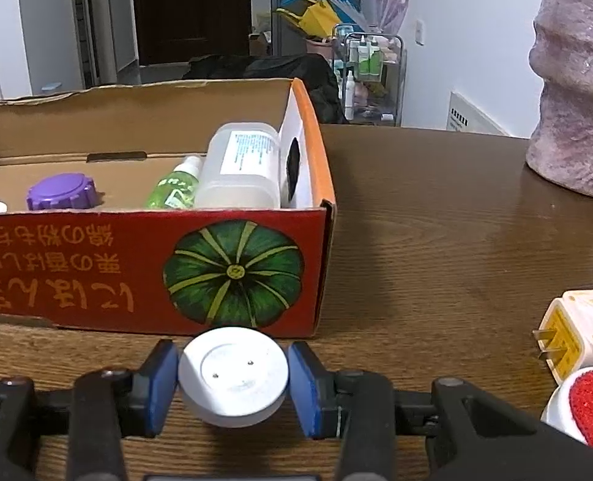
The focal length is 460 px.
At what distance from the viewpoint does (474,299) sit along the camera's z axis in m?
0.25

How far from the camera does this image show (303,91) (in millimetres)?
324

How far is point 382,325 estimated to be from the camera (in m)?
0.23

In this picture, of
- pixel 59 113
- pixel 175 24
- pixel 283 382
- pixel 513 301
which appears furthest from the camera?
pixel 175 24

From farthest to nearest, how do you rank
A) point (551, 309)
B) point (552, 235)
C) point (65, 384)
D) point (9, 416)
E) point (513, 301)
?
point (552, 235) > point (513, 301) > point (551, 309) > point (65, 384) > point (9, 416)

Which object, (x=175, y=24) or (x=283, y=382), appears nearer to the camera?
(x=283, y=382)

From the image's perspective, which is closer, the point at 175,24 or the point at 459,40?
the point at 459,40

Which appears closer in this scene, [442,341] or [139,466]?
[139,466]

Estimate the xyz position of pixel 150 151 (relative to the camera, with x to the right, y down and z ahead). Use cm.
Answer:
(-13.1, -8.1, 39.2)

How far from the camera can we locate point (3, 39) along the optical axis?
81.57 inches

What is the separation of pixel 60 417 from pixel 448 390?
0.271ft

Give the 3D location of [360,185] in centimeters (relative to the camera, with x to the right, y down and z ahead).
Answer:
(5.1, -4.4, 36.3)

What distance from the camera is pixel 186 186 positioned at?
282 mm

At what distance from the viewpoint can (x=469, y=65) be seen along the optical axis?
121.1cm

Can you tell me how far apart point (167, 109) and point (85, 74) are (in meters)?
3.41

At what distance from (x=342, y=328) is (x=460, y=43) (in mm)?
1312

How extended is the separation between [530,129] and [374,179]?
2.431ft

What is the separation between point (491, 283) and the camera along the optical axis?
0.26m

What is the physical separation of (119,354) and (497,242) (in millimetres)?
253

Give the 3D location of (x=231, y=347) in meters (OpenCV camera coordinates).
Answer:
(-0.020, 0.033, 0.139)

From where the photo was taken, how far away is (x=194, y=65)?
4.292 ft

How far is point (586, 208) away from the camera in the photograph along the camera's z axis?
0.36 metres

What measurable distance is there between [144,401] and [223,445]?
0.286ft
